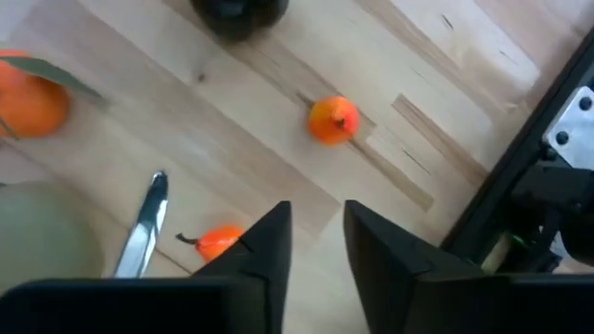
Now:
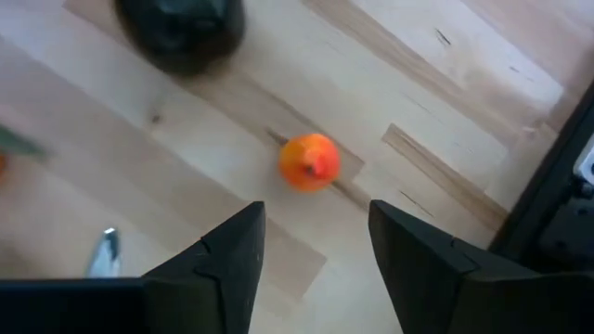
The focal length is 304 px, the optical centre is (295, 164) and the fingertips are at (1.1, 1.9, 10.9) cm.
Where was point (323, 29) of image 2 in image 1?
[349, 8]
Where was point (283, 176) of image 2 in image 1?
[310, 132]
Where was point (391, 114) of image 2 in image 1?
[400, 85]
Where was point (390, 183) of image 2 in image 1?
[396, 143]
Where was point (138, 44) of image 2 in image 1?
[200, 9]
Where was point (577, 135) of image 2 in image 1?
[549, 108]
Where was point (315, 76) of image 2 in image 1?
[339, 48]
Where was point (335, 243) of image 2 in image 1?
[349, 192]
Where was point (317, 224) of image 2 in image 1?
[336, 175]
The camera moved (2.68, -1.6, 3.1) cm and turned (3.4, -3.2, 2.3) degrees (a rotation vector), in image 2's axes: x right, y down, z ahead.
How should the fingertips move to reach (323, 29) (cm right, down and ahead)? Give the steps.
Same point in image 1: (349, 8)
Lens distortion: small
Corrected for the turn = (349, 8) rotated by (-3.4, 3.2, -2.3) degrees = (359, 26)
Disparity in x = 359 - 323 = 36 px
Pixels from centre = 359 - 295 = 64 px
Depth = (focal length × move right - pixels from centre × move ahead) / disparity = (304 × 2.68 - 64 × 3.1) / 36 = (814.72 - 198.4) / 36 = 616.32 / 36 = 17.1 cm
Right of the camera = (x - centre x) × depth / focal length = (323 - 295) × 17.1 / 304 = 1.6 cm
Down from the camera = (y - centre y) × depth / focal length = (29 - 164) × 17.1 / 304 = -7.6 cm
From the fingertips = (right, down, depth) - fingertips = (1.6, -7.6, 17.1) - (1.1, 1.9, 10.9) = (0.5, -9.5, 6.2) cm
Would the fingertips close on that exact spot? no
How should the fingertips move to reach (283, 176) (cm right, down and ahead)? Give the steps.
Same point in image 1: (310, 132)
Lens distortion: small
Corrected for the turn = (310, 132) rotated by (-3.4, 3.2, -2.3) degrees = (326, 149)
Disparity in x = 326 - 283 = 43 px
Pixels from centre = 326 - 295 = 31 px
Depth = (focal length × move right - pixels from centre × move ahead) / disparity = (304 × 2.68 - 31 × 3.1) / 43 = (814.72 - 96.1) / 43 = 718.62 / 43 = 16.7 cm
Right of the camera = (x - centre x) × depth / focal length = (283 - 295) × 16.7 / 304 = -0.7 cm
Down from the camera = (y - centre y) × depth / focal length = (176 - 164) × 16.7 / 304 = 0.7 cm
From the fingertips = (right, down, depth) - fingertips = (-0.7, 0.7, 16.7) - (1.1, 1.9, 10.9) = (-1.8, -1.2, 5.8) cm
Would the fingertips close on that exact spot? no
